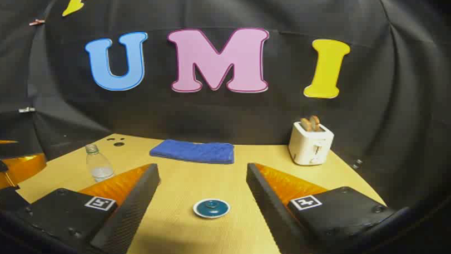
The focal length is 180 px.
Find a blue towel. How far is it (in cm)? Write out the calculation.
Location: (173, 149)
Opposite edges: (152, 148), (233, 154)
Span in pixels = sqrt((233 - 152)^2 + (154 - 148)^2) = 81 px
True span ≈ 34.4 cm
Depth = focal length * true span / span in pixels = 180 * 34.4 / 81 = 76.4 cm
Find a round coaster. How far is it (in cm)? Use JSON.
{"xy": [210, 208], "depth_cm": 37.1}
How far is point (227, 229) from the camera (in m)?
0.312
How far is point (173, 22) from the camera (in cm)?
62.3
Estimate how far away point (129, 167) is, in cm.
59.0
